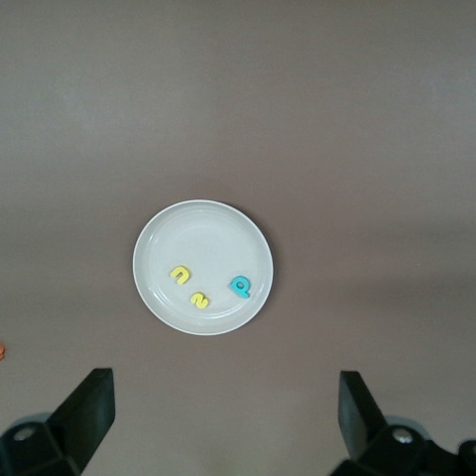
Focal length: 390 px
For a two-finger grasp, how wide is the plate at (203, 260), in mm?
199
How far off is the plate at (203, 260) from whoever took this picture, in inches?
21.9
